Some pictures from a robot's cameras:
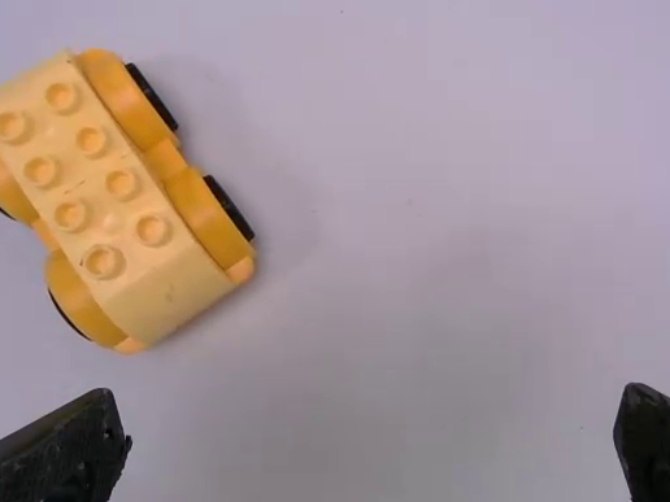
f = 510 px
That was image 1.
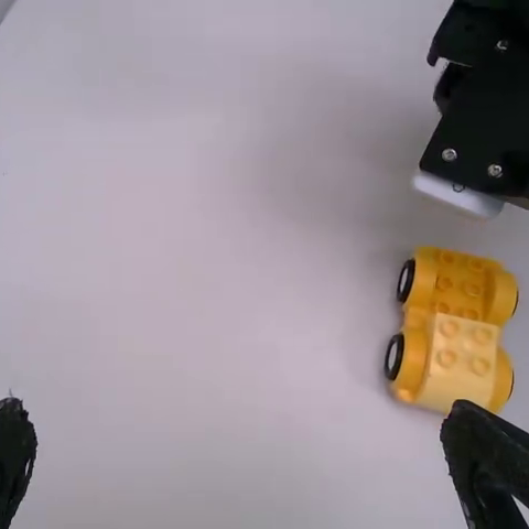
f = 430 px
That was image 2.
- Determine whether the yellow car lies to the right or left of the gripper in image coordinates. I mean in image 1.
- Left
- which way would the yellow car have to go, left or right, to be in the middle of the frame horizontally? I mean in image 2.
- Left
